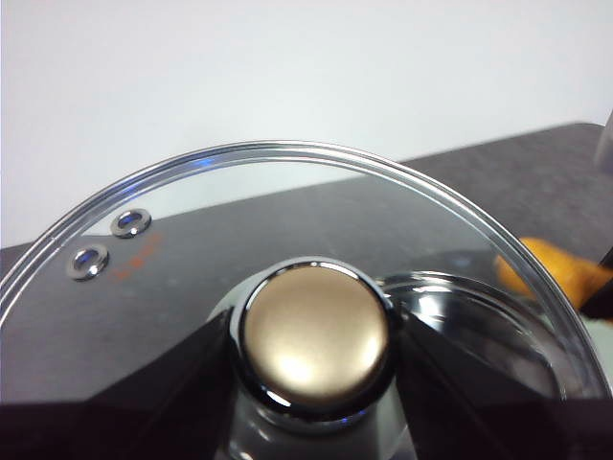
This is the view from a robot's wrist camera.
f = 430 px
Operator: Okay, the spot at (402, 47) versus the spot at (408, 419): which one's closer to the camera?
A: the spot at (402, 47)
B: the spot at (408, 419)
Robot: B
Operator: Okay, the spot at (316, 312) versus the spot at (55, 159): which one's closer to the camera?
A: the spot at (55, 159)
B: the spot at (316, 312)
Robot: B
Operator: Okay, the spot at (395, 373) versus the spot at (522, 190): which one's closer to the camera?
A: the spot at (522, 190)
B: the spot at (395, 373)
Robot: B
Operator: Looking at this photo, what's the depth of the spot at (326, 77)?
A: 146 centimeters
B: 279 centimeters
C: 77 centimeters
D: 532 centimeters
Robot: C
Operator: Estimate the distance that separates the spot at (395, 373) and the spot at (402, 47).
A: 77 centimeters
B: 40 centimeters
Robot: A
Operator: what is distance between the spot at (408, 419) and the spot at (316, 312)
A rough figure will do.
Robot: 3 centimeters
